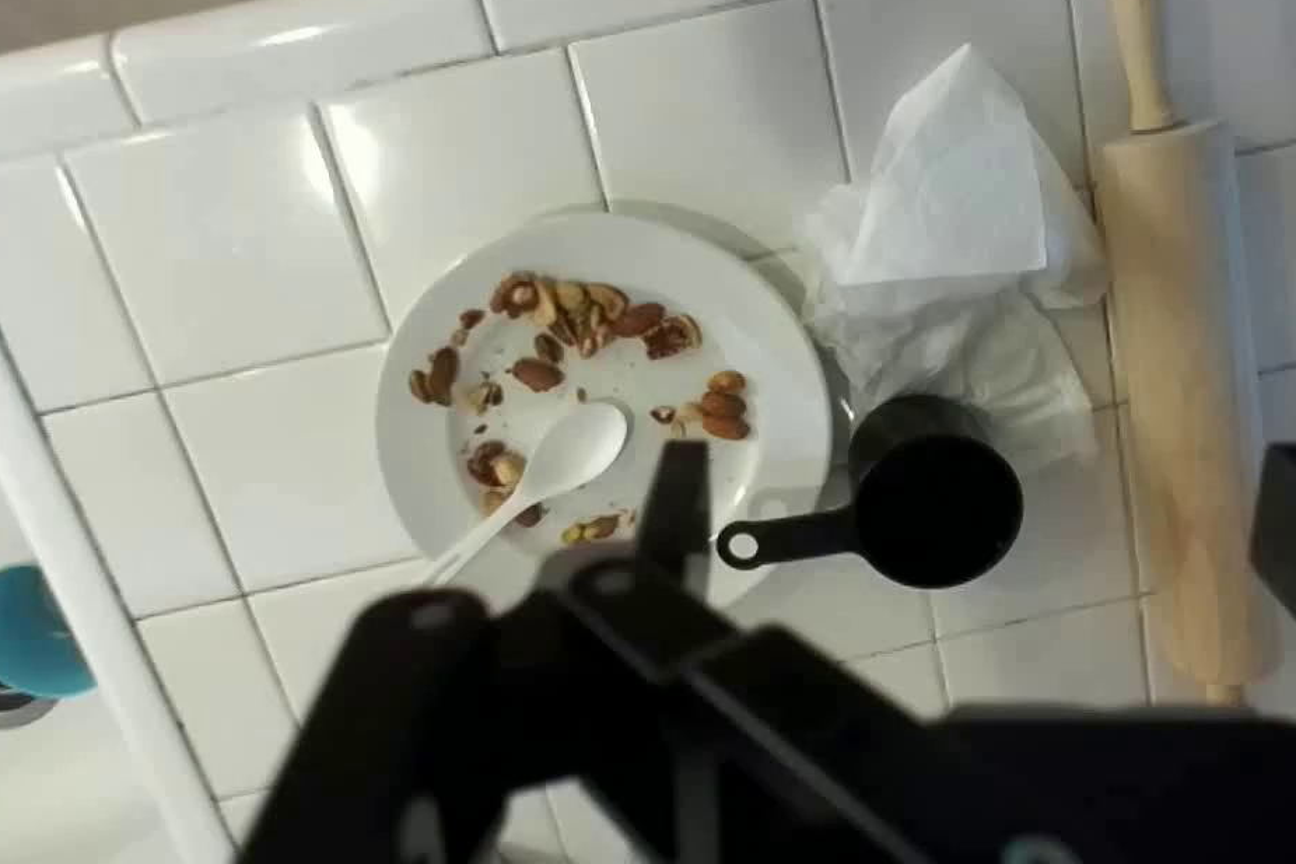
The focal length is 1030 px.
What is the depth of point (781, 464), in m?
0.49
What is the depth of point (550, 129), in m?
0.46
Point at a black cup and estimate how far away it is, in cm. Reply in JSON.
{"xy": [939, 509], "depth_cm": 45.3}
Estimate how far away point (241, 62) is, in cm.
43.6
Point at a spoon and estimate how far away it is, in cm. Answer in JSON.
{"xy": [578, 448], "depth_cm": 48.4}
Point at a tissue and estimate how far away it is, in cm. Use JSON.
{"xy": [955, 192], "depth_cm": 42.0}
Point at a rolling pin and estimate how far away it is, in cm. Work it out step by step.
Location: (1179, 388)
Endpoints: (1111, 317), (1243, 302)
Size in the image = sqrt((1243 - 1111)^2 + (317 - 302)^2) = 133 px
Actual size ≈ 5.7 cm
Distance from the camera = focal length * actual size / size in the image = 1030 * 5.7 / 133 = 44.1 cm
